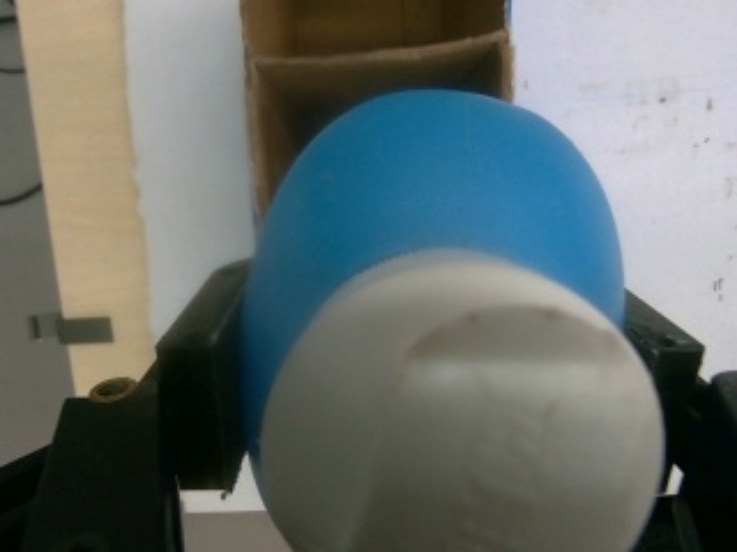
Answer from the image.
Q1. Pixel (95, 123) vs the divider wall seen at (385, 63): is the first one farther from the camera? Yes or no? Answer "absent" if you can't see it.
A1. yes

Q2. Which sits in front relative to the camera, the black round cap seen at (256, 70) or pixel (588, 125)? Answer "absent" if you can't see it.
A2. absent

